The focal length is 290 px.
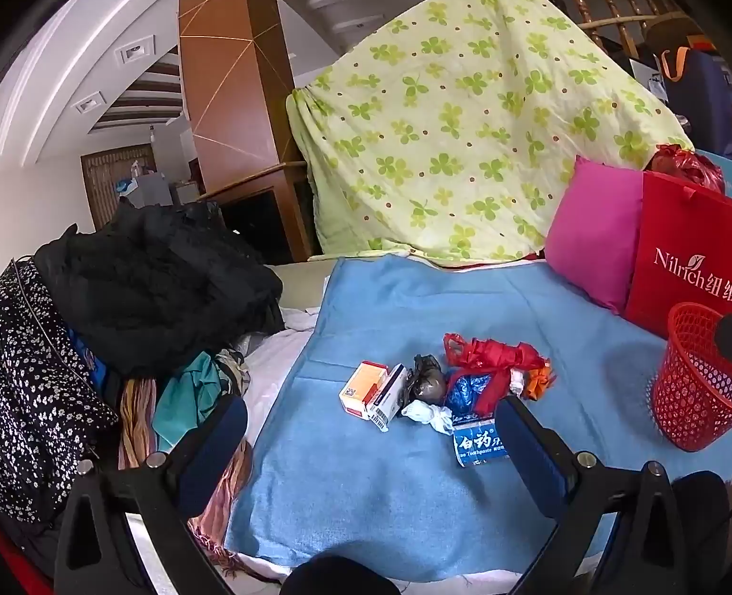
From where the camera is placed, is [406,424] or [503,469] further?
[406,424]

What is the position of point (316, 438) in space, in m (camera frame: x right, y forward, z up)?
(-0.078, 0.417, -0.219)

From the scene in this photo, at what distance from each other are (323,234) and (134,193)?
3.772m

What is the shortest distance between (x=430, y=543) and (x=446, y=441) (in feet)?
0.501

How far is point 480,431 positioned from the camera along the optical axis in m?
0.315

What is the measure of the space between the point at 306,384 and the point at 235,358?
0.216 m

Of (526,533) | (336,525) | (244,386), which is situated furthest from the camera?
(244,386)

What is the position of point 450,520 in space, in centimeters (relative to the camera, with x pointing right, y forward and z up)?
(9.8, 25.8, -25.7)

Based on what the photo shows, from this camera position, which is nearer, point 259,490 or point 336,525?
point 336,525

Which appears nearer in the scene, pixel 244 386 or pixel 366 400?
pixel 366 400

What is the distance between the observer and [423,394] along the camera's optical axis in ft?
1.271

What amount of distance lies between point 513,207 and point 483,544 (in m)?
1.070

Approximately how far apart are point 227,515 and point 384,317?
21.80 inches

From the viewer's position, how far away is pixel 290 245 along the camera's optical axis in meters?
1.124

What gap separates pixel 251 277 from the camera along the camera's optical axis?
63.2cm

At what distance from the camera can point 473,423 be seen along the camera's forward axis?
0.327 metres

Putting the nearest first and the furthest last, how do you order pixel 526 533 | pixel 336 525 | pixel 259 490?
pixel 526 533 < pixel 336 525 < pixel 259 490

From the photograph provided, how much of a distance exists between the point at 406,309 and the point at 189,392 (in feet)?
1.765

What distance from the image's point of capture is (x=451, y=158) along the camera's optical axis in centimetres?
101.8

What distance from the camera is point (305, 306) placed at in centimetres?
86.2

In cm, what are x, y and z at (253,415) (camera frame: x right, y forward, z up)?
(-21.4, 49.5, -22.1)

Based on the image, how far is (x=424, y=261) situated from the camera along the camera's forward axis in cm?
89.4

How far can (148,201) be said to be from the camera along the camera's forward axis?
3.169 m
